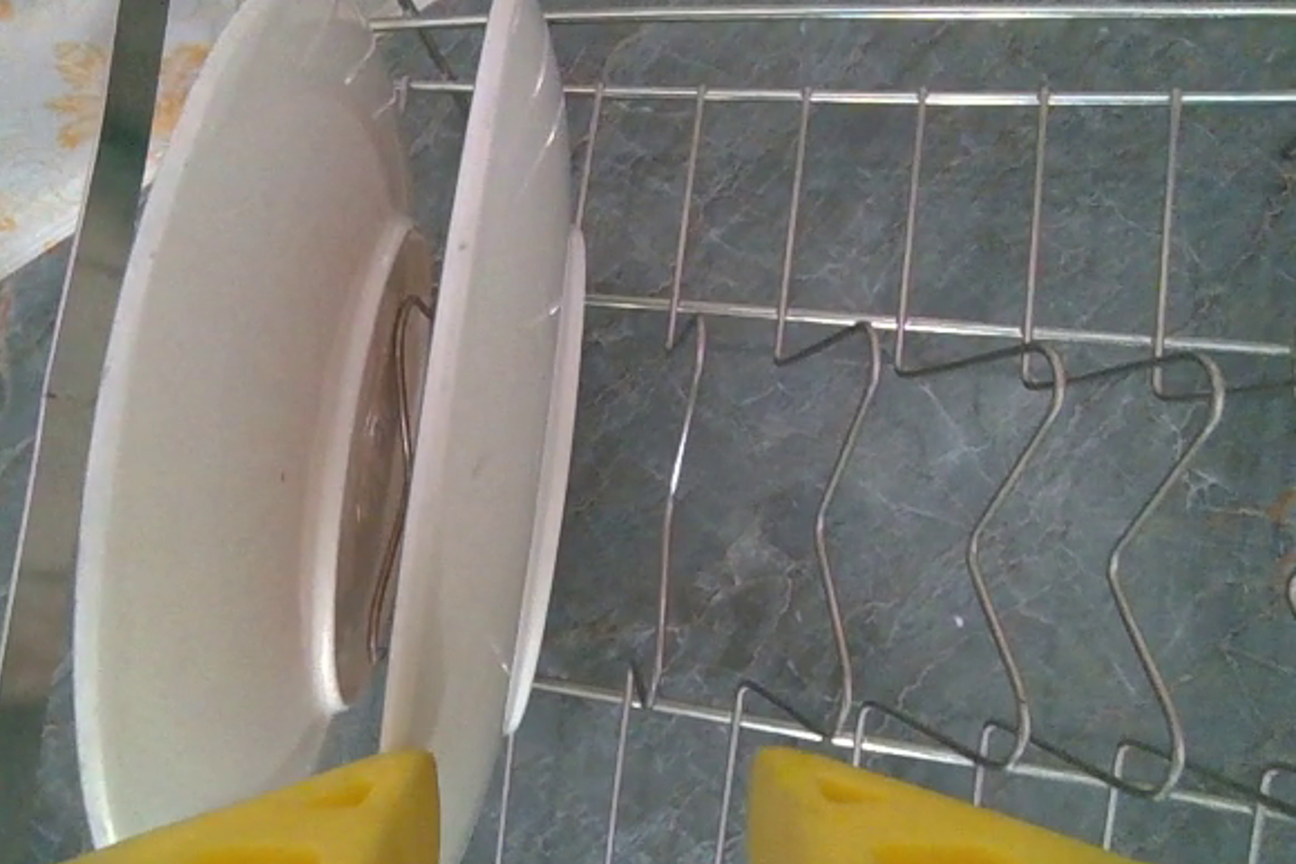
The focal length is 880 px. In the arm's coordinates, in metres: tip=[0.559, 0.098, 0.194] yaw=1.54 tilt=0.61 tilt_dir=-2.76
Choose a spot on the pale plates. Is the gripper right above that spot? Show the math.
Pale plates: at (269, 380)
Spot straight below the gripper: (747, 634)
Gap right in the image: about -0.054 m
Gap up in the image: about 0.050 m
Image right, in the arm's axes = (cos(yaw), sin(yaw)) = (cos(1.54), sin(1.54)) = (0.031, 1.000)
Image up, in the arm's axes = (-sin(yaw), cos(yaw)) = (-1.000, 0.031)
Move = gap right * image right + gap up * image up = -0.054 * (0.031, 1.000) + 0.050 * (-1.000, 0.031) = (-0.052, -0.052) m
Goal = tip + move = (0.559, 0.098) + (-0.052, -0.052) = (0.507, 0.046) m
Length of the move = sqrt((-0.052)^2 + (-0.052)^2) = 0.074 m
Lined up (within 0.02 m)? 0.074 >= 0.02, so no
